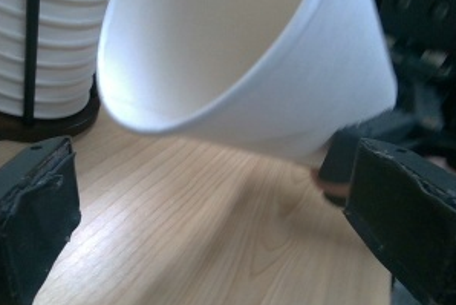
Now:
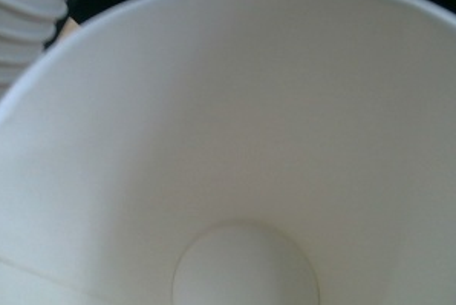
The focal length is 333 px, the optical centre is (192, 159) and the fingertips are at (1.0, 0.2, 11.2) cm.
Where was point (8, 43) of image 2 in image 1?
[81, 7]
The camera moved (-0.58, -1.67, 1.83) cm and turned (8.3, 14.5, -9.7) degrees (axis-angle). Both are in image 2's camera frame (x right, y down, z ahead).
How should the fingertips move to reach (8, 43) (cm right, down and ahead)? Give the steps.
Same point in image 1: (81, 7)
Lens distortion: small
Corrected for the turn = (81, 7) rotated by (-8.3, -14.5, 9.7) degrees = (14, 24)
Shift in y = 24 − 43 = -19 px
Pixels from centre = 24 − 159 = -135 px
Depth = (focal length × move down − pixels from centre × move ahead) ÷ shift = (333 × (-1.67) − (-135) × 1.83) ÷ (-19) = (-556.11 − (-247.05)) ÷ (-19) = -309.06 ÷ (-19) = 16.3 cm
Right of the camera = (x − centre x) × depth ÷ focal length = (8 − 192) × 16.3 ÷ 333 = -9.0 cm
Down from the camera = (y − centre y) × depth ÷ focal length = (43 − 159) × 16.3 ÷ 333 = -5.7 cm
From the fingertips = (right, down, depth) − fingertips = (-9.0, -5.7, 16.3) − (1.0, 0.2, 11.2) = (-10.0, -5.9, 5.1) cm
Would the fingertips close on that exact spot? no
